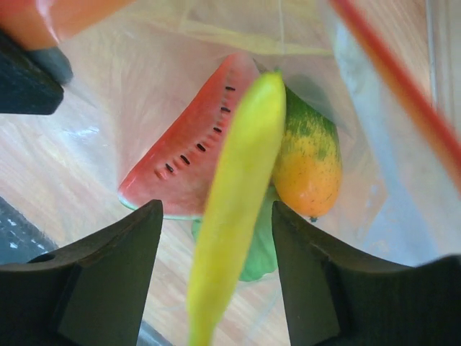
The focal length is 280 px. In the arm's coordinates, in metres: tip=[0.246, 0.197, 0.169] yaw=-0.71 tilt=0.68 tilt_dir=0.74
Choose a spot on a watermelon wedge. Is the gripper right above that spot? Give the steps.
Watermelon wedge: pixel (175, 172)
Going straight down, the gripper lands at: (214, 196)
Offset right in the image ≈ -0.025 m
Offset up in the image ≈ 0.012 m
Image right, in the arm's axes = (cos(yaw), sin(yaw)) = (cos(-0.71), sin(-0.71)) = (0.758, -0.652)
Image up, in the arm's axes = (-sin(yaw), cos(yaw)) = (0.652, 0.758)
Move = offset right × image right + offset up × image up = -0.025 × (0.758, -0.652) + 0.012 × (0.652, 0.758) = (-0.011, 0.025) m
Goal = tip + move = (0.246, 0.197) + (-0.011, 0.025) = (0.235, 0.222) m
Distance to move = √((-0.011)² + 0.025²) = 0.027 m
Lined up (within 0.02 m)? 0.027 ≥ 0.02, so no
